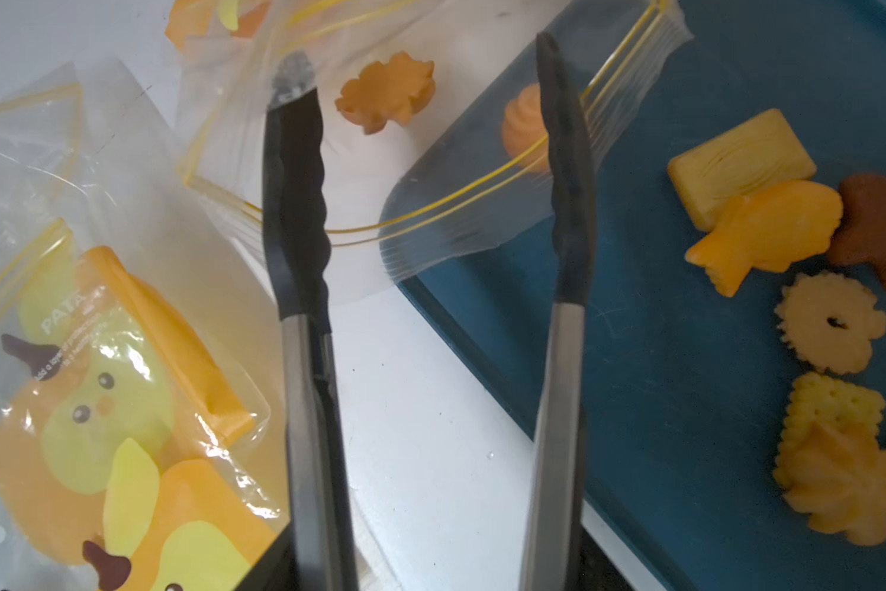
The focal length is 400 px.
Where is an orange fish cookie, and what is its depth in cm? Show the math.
Location: (774, 226)
Edge pixels: (747, 196), (783, 271)
Span in the image = √((783 - 747)² + (271 - 196)²) = 83 px
Real span ≈ 3.6 cm
Distance = focal length × real span / span in the image = 400 × 3.6 / 83 = 17.3 cm
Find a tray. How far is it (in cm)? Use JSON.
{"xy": [845, 46], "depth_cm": 19.4}
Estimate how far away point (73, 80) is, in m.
0.224
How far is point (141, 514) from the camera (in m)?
0.171
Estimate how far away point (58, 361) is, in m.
0.170
